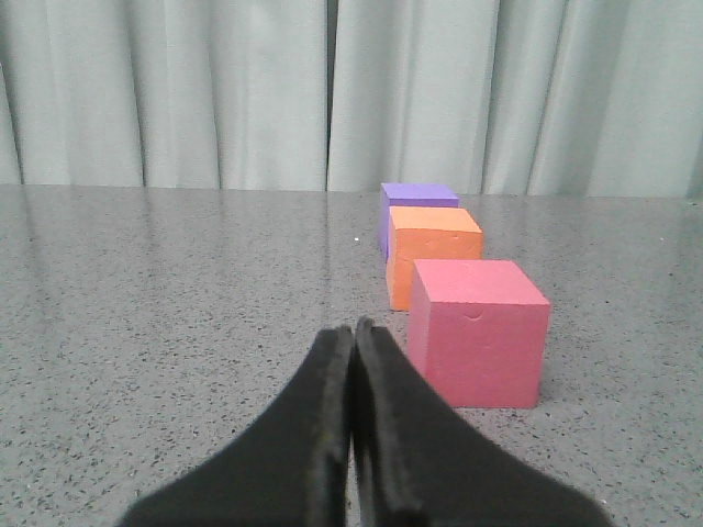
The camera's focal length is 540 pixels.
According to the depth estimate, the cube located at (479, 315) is 26.4 cm from the camera.
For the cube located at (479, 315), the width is 7.6 cm.
